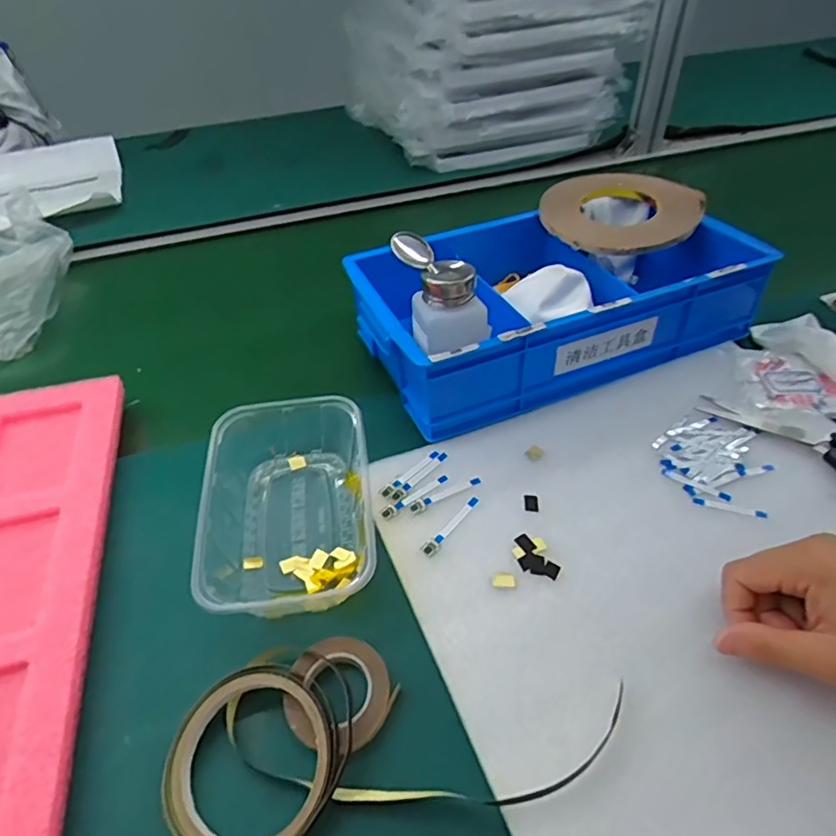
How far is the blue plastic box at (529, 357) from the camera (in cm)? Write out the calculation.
Opposite edges: (370, 352), (782, 257)
Real size ≈ 39.3 cm
Size in the image = sqrt((782 - 370)^2 + (352 - 257)^2) = 423 px
Focal length ≈ 570 px
Distance = focal length * real size / size in the image = 570 * 39.3 / 423 = 53.0 cm
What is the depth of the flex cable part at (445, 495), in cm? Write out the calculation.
Opposite edges: (410, 510), (479, 477)
Real size ≈ 5.8 cm
Size in the image = sqrt((479 - 410)^2 + (510 - 477)^2) = 76 px
Distance = focal length * real size / size in the image = 570 * 5.8 / 76 = 43.5 cm
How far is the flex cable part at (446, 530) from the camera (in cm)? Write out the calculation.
Opposite edges: (424, 554), (479, 499)
Real size ≈ 5.6 cm
Size in the image = sqrt((479 - 424)^2 + (554 - 499)^2) = 78 px
Distance = focal length * real size / size in the image = 570 * 5.6 / 78 = 40.9 cm
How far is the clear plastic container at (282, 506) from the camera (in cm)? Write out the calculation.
Opposite edges: (279, 400), (279, 617)
Real size ≈ 15.7 cm
Size in the image = 617 - 400 = 217 px
Distance = focal length * real size / size in the image = 570 * 15.7 / 217 = 41.2 cm
